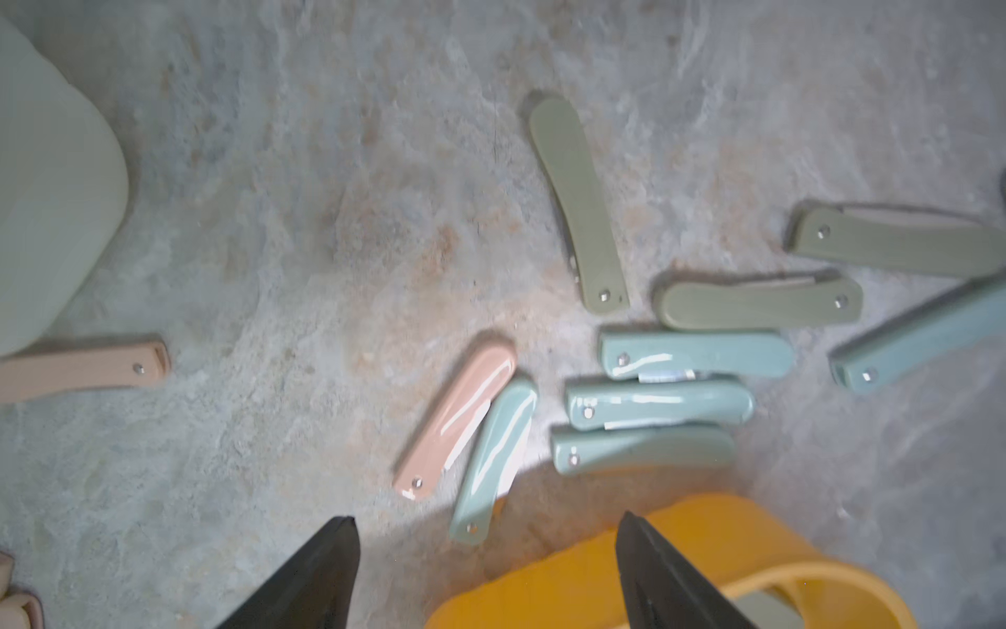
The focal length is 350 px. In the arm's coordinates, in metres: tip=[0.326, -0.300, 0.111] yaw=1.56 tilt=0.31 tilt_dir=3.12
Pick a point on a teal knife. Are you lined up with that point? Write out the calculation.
Teal knife: at (492, 457)
Where the gripper would land: (490, 405)
Error right in the image ≈ 0.001 m
Error up in the image ≈ -0.028 m
Image right, in the arm's axes = (cos(yaw), sin(yaw)) = (cos(1.56), sin(1.56)) = (0.011, 1.000)
Image up, in the arm's axes = (-sin(yaw), cos(yaw)) = (-1.000, 0.011)
Move = error right × image right + error up × image up = 0.001 × (0.011, 1.000) + (-0.028) × (-1.000, 0.011) = (0.028, 0.001) m
Target = tip + move = (0.326, -0.300) + (0.028, 0.001) = (0.354, -0.299) m
Length of the move = √(0.028² + 0.001²) = 0.028 m
Lined up (within 0.02 m)? 0.028 ≥ 0.02, so no
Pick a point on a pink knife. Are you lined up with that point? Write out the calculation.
Pink knife: at (457, 419)
Where the gripper would land: (490, 405)
Error right in the image ≈ -0.017 m
Error up in the image ≈ -0.007 m
Image right, in the arm's axes = (cos(yaw), sin(yaw)) = (cos(1.56), sin(1.56)) = (0.011, 1.000)
Image up, in the arm's axes = (-sin(yaw), cos(yaw)) = (-1.000, 0.011)
Move = error right × image right + error up × image up = -0.017 × (0.011, 1.000) + (-0.007) × (-1.000, 0.011) = (0.007, -0.017) m
Target = tip + move = (0.326, -0.300) + (0.007, -0.017) = (0.333, -0.317) m
Length of the move = √(0.007² + (-0.017)²) = 0.018 m
Lined up (within 0.02 m)? 0.018 < 0.02, so yes
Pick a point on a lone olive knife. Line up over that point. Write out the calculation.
Lone olive knife: at (577, 201)
Where the gripper would land: (490, 405)
Error right in the image ≈ 0.041 m
Error up in the image ≈ 0.093 m
Image right, in the arm's axes = (cos(yaw), sin(yaw)) = (cos(1.56), sin(1.56)) = (0.011, 1.000)
Image up, in the arm's axes = (-sin(yaw), cos(yaw)) = (-1.000, 0.011)
Move = error right × image right + error up × image up = 0.041 × (0.011, 1.000) + 0.093 × (-1.000, 0.011) = (-0.093, 0.042) m
Target = tip + move = (0.326, -0.300) + (-0.093, 0.042) = (0.233, -0.258) m
Length of the move = √((-0.093)² + 0.042²) = 0.102 m
Already lined up (within 0.02 m)? 0.102 ≥ 0.02, so no
